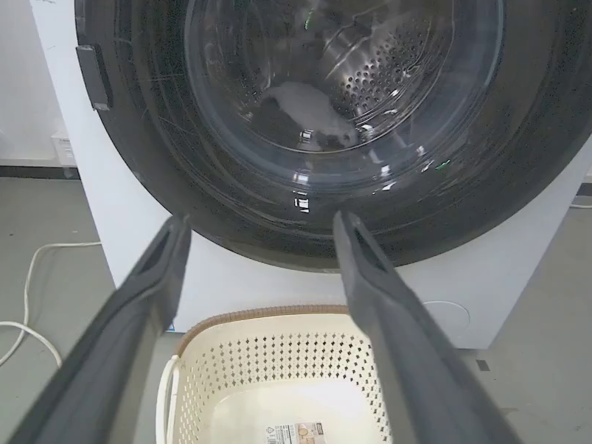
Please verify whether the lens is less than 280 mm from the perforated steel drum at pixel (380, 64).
No
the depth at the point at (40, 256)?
I'd estimate 795 mm.
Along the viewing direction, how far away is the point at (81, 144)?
It's 400 mm away.
